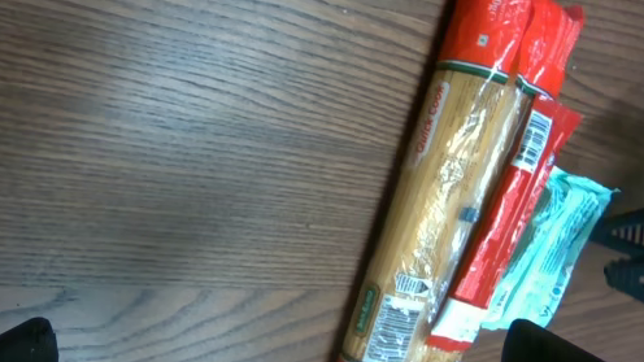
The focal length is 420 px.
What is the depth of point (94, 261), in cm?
20.4
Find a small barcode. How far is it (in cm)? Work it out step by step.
Pixel: (535, 138)
Endpoints: (523, 169), (543, 116)
Size in the image = sqrt((543 - 523)^2 + (169 - 116)^2) = 57 px
Real size ≈ 3.2 cm
Depth = focal length * real size / size in the image = 420 * 3.2 / 57 = 23.6 cm
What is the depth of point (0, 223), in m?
0.185
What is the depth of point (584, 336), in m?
0.371
